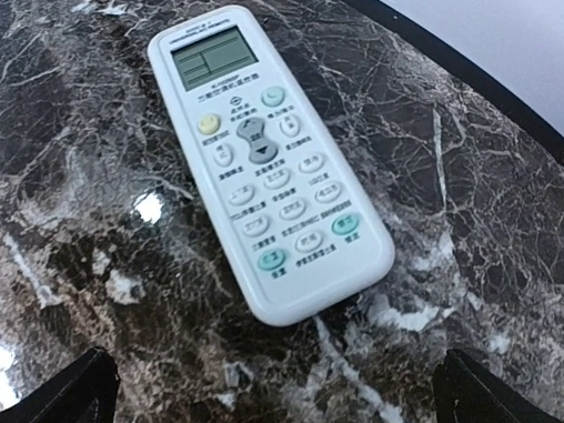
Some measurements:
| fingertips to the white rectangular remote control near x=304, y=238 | Right 0.8 cm / up 2.3 cm / forward 3.4 cm. |
